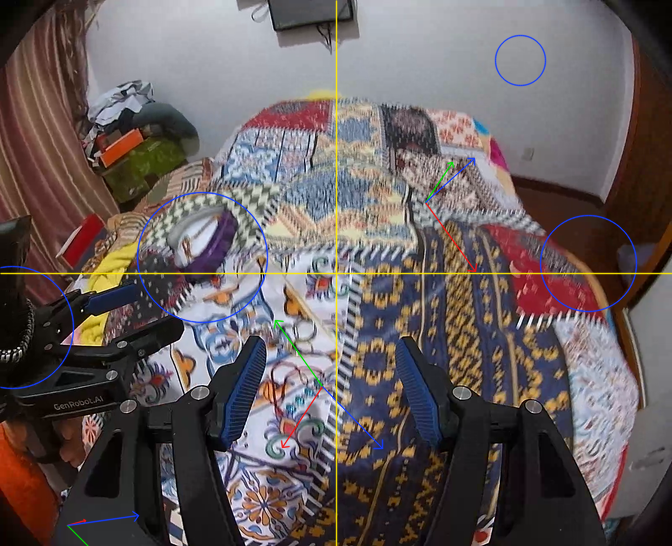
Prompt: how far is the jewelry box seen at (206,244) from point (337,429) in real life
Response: I get 25.1 centimeters.

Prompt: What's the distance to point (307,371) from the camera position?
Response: Maybe 20.5 centimeters.

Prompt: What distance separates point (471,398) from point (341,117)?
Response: About 71.9 centimeters apart.

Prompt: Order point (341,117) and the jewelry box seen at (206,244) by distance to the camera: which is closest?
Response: The jewelry box seen at (206,244), I think.

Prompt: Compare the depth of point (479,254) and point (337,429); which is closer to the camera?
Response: Point (337,429) is the nearer one.

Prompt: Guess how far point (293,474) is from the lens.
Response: About 14.8 centimeters from the camera.

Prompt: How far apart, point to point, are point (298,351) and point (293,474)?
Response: About 10.6 centimeters, straight-line.

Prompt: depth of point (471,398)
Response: It's 6.9 centimeters away.

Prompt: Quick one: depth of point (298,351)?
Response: About 21.9 centimeters from the camera.

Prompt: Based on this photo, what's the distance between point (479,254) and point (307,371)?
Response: The distance is about 19.0 centimeters.

